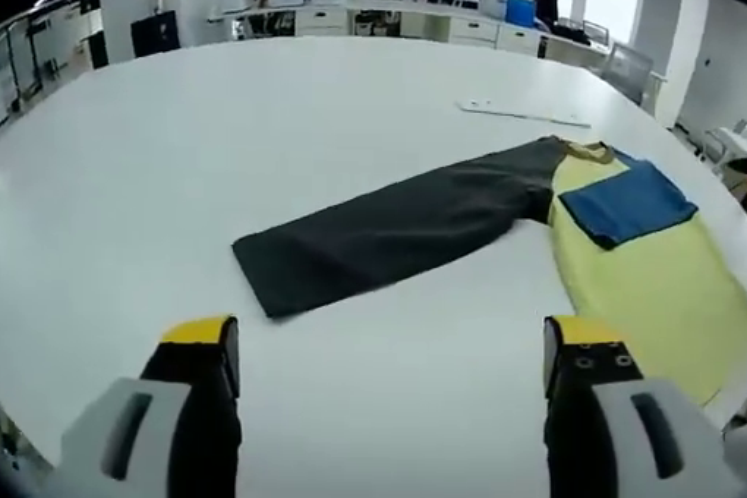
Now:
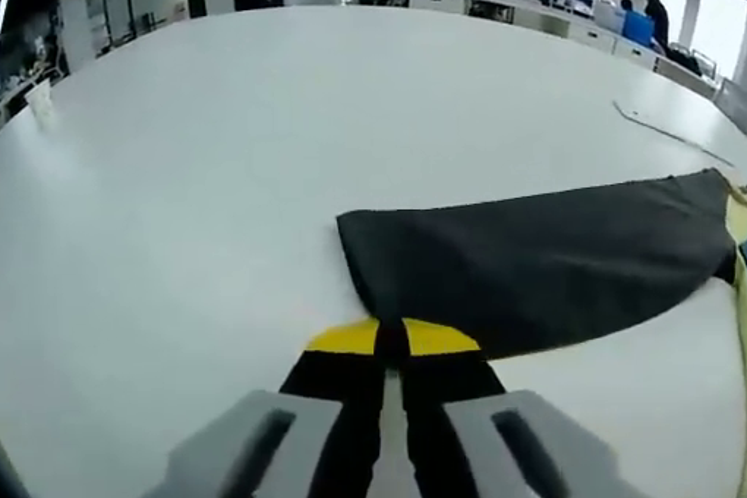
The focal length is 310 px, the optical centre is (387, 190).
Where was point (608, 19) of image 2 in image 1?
[492, 8]
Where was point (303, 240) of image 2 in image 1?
[217, 244]
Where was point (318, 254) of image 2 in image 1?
[227, 250]
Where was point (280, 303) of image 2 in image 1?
[210, 282]
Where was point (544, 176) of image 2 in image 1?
[376, 174]
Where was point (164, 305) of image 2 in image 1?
[142, 301]
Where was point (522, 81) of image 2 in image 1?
[376, 96]
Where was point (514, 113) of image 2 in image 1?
[361, 128]
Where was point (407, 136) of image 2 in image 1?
[277, 164]
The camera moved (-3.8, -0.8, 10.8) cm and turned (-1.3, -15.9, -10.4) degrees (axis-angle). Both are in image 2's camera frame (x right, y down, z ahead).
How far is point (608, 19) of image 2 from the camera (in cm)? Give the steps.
Same point in image 1: (492, 8)
Lens distortion: too large to triangulate
Estimated depth: about 190.1 cm
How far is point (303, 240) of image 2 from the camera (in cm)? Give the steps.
Same point in image 1: (217, 244)
Lens distortion: too large to triangulate
Estimated depth: about 16.5 cm
